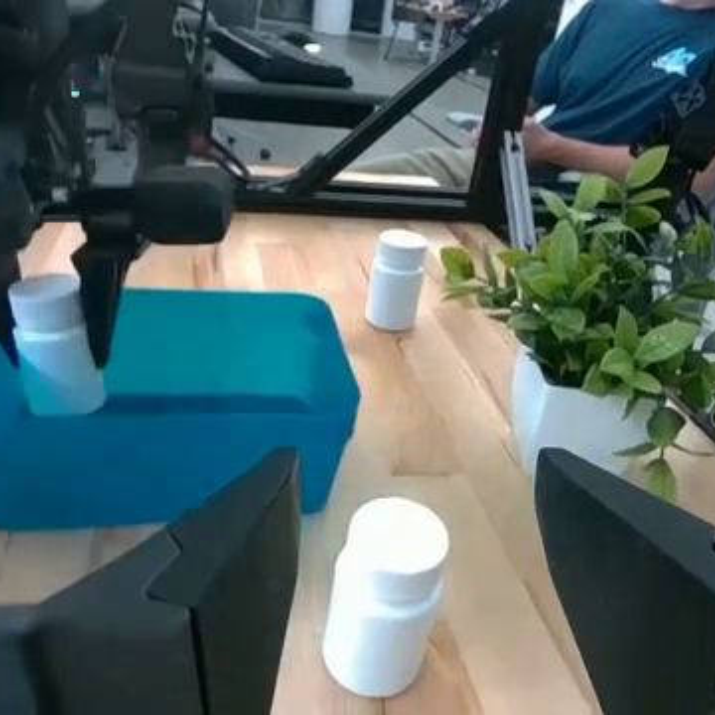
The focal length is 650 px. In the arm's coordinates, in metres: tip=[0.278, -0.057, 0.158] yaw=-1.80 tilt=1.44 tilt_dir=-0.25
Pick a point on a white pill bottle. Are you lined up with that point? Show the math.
White pill bottle: at (56, 352)
Going straight down, the gripper lands: below the picture
Offset right in the picture ≈ -0.147 m
Offset up in the picture ≈ 0.185 m
Picture right, in the arm's axes = (cos(yaw), sin(yaw)) = (cos(-1.80), sin(-1.80)) = (-0.227, -0.974)
Picture up, in the arm's axes = (-sin(yaw), cos(yaw)) = (0.974, -0.227)
Move = offset right × picture right + offset up × picture up = -0.147 × (-0.227, -0.974) + 0.185 × (0.974, -0.227) = (0.214, 0.101) m
Target = tip + move = (0.278, -0.057) + (0.214, 0.101) = (0.492, 0.044) m
Distance to move = √(0.214² + 0.101²) = 0.237 m
Lined up (within 0.02 m)? 0.237 ≥ 0.02, so no
